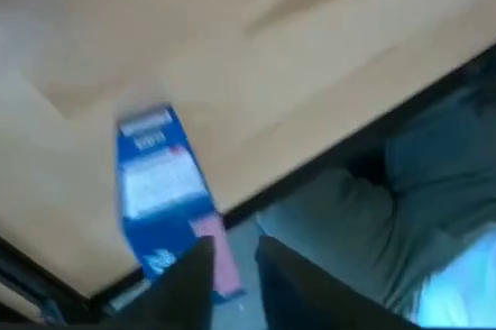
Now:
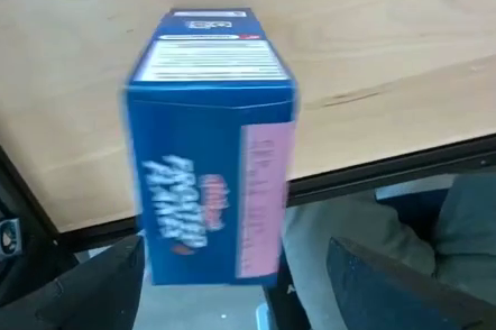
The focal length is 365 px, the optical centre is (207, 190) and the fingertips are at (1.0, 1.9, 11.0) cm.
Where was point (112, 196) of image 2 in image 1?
[116, 255]
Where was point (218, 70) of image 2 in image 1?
[167, 197]
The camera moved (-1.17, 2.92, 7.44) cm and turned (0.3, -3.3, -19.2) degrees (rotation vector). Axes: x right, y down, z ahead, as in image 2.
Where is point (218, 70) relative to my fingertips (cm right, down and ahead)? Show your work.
In image 1: (167, 197)
Lens distortion: small
Without the rotation = (167, 197) rotated by (-0.3, 3.3, 19.2) degrees = (187, 189)
Shift in y = 189 − 70 = 119 px
Pixels from centre = 189 − 190 = -1 px
Depth = (focal length × move down − pixels from centre × move ahead) / shift = (365 × 2.92 − (-1) × 7.44) / 119 = (1065.8 − (-7.44)) / 119 = 1073.24 / 119 = 9.0 cm
Right of the camera = (x − centre x) × depth / focal length = (218 − 207) × 9.0 / 365 = 0.3 cm
Down from the camera = (y − centre y) × depth / focal length = (70 − 190) × 9.0 / 365 = -3.0 cm
From the fingertips = (right, down, depth) − fingertips = (0.3, -3.0, 9.0) − (1.0, 1.9, 11.0) = (-0.7, -4.9, -2.0) cm
Would closing now pinch that exact spot? no
